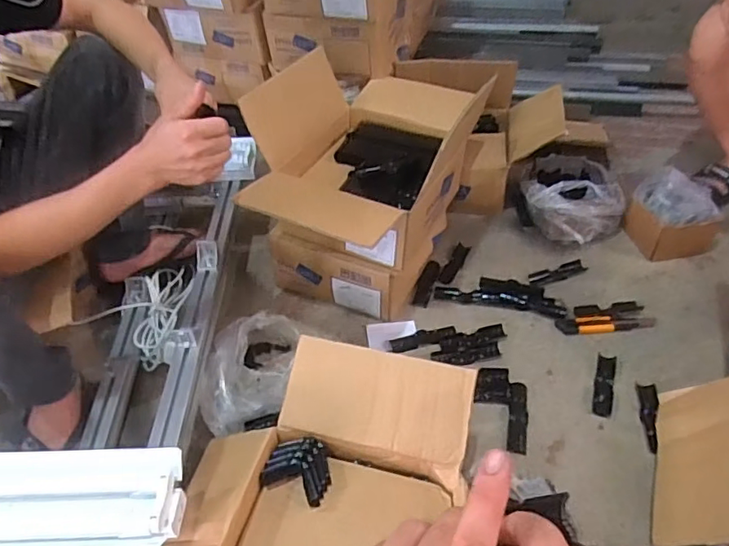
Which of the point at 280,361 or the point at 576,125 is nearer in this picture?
the point at 280,361

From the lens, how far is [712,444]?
745 mm

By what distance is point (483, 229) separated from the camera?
1295 mm

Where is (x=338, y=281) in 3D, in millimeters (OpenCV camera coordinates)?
(-49, 16, 1059)

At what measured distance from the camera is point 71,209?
70.6 centimetres

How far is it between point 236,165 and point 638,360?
0.880 meters

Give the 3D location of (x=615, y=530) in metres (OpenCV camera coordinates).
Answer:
(0.357, 0.366, 0.784)

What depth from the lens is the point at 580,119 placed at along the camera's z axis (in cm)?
169.6

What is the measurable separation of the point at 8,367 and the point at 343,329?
0.553m

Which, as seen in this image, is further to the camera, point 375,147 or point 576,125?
point 576,125

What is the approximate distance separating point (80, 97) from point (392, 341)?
0.685m

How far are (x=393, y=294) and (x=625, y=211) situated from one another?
58.6cm

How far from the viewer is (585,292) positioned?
1.112 m

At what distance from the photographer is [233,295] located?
1189mm

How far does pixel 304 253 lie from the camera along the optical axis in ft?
3.495

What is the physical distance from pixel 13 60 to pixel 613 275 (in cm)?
173.4

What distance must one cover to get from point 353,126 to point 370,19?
0.237 metres

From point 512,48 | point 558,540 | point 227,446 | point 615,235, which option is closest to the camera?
point 558,540

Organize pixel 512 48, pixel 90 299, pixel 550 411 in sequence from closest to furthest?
pixel 550 411, pixel 90 299, pixel 512 48

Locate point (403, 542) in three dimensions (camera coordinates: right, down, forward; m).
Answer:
(0.022, 0.155, 0.317)

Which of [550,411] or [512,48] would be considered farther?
[512,48]

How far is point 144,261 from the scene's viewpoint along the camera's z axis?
1.096 meters

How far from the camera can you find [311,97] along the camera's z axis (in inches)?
45.29
